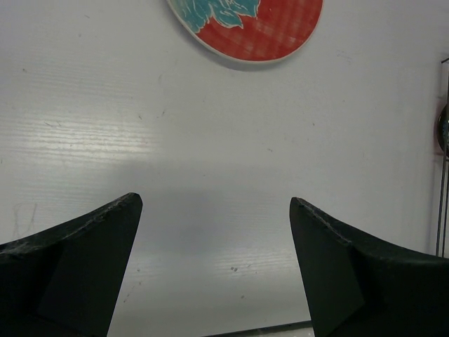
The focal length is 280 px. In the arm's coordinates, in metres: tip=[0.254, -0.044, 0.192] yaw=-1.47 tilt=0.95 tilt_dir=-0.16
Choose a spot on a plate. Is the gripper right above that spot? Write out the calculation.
Plate: at (245, 31)
Where the gripper would land: (166, 187)
Offset right in the image ≈ 0.087 m
Offset up in the image ≈ 0.187 m
Image right, in the arm's axes = (cos(yaw), sin(yaw)) = (cos(-1.47), sin(-1.47)) = (0.101, -0.995)
Image up, in the arm's axes = (-sin(yaw), cos(yaw)) = (0.995, 0.101)
Move = offset right × image right + offset up × image up = 0.087 × (0.101, -0.995) + 0.187 × (0.995, 0.101) = (0.195, -0.068) m
Target = tip + move = (0.254, -0.044) + (0.195, -0.068) = (0.449, -0.112) m
Distance to move = √(0.195² + (-0.068)²) = 0.207 m
Lined up (within 0.02 m)? 0.207 ≥ 0.02, so no
